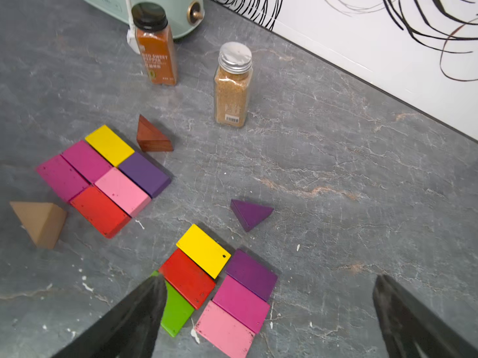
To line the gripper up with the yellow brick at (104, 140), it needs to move 22.8 cm left.
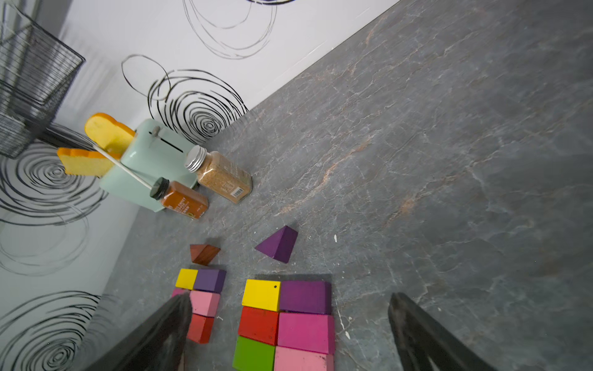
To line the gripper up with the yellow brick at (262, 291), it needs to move 3.7 cm left.
